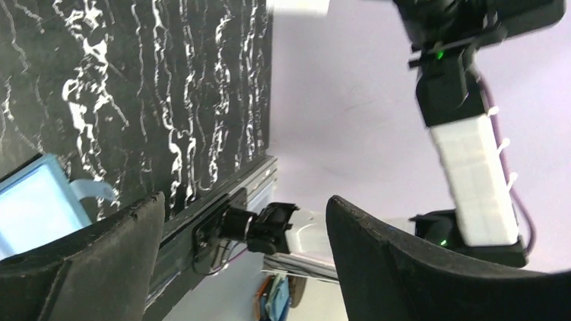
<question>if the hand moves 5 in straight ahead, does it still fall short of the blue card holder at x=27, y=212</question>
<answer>No.</answer>
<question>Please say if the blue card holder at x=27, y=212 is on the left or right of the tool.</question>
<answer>left</answer>
